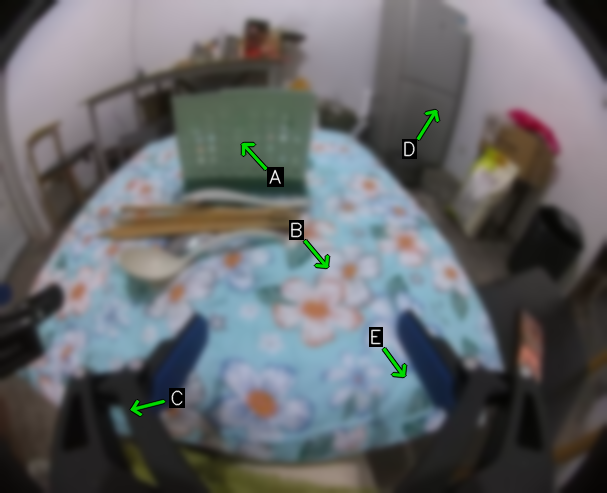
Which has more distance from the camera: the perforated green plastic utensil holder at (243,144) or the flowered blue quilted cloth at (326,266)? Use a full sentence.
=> Out of the flowered blue quilted cloth at (326,266) and the perforated green plastic utensil holder at (243,144), the one further from the camera is the perforated green plastic utensil holder.
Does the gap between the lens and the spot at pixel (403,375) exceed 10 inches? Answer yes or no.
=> No.
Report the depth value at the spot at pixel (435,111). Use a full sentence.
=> The spot at pixel (435,111) appears at a camera distance of 58.3 inches.
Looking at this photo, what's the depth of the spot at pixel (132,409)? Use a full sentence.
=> The spot at pixel (132,409) has a depth from the camera of 1.6 inches.
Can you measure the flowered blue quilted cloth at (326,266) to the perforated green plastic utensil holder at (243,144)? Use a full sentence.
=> The distance of the flowered blue quilted cloth at (326,266) from the perforated green plastic utensil holder at (243,144) is about 7.2 inches.
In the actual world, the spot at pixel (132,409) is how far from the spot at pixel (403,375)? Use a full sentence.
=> Measured in 3D, the distance from the spot at pixel (132,409) to the spot at pixel (403,375) is 6.6 inches.
